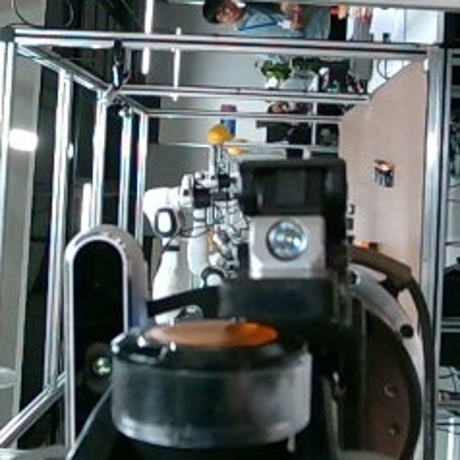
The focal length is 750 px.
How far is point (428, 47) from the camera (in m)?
2.032
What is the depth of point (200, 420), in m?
0.122
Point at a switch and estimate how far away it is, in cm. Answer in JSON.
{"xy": [211, 418], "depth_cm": 12.2}
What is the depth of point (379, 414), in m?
0.249
